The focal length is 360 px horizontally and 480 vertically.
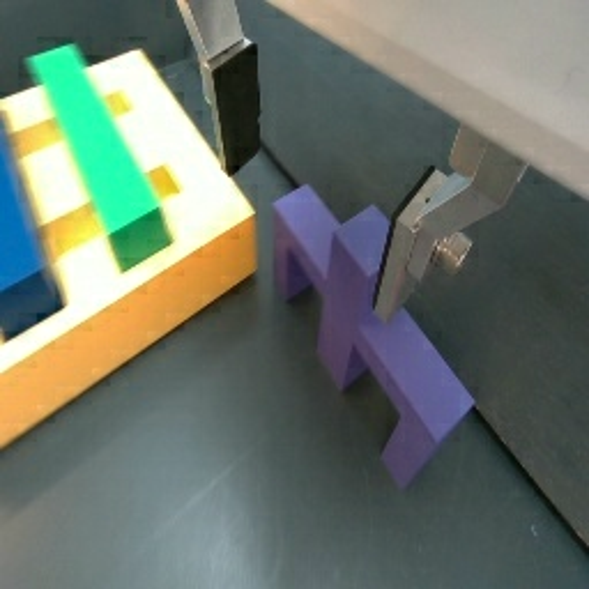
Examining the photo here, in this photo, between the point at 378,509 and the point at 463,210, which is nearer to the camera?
the point at 463,210

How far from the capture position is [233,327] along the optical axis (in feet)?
0.937

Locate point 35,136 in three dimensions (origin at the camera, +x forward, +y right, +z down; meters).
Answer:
(0.318, -0.226, -0.106)

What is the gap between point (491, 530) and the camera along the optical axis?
22.3cm

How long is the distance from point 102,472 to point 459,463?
0.237 metres

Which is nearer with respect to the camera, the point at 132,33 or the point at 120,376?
the point at 120,376

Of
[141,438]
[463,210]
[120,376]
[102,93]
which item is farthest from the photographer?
[102,93]

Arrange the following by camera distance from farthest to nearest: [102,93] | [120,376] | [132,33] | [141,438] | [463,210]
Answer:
1. [132,33]
2. [102,93]
3. [120,376]
4. [141,438]
5. [463,210]

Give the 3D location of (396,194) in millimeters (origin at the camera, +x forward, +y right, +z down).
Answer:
(293, 89, -61)

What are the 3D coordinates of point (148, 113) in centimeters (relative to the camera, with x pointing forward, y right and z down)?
(32.3, -12.6, -12.3)

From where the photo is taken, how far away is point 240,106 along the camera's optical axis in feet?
0.511

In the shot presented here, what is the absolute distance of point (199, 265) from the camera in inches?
10.24

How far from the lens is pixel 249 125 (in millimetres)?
165

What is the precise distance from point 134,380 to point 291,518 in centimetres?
13.4

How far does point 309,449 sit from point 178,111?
24.9 cm

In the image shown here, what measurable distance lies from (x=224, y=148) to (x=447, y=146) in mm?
188

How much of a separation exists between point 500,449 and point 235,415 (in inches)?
7.29

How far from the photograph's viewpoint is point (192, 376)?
26.5 centimetres

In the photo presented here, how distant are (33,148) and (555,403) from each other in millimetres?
438

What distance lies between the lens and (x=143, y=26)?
1.425ft

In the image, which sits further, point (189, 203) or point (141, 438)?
point (189, 203)

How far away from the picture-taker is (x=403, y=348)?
0.204 metres

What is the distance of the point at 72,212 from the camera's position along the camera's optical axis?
0.267m
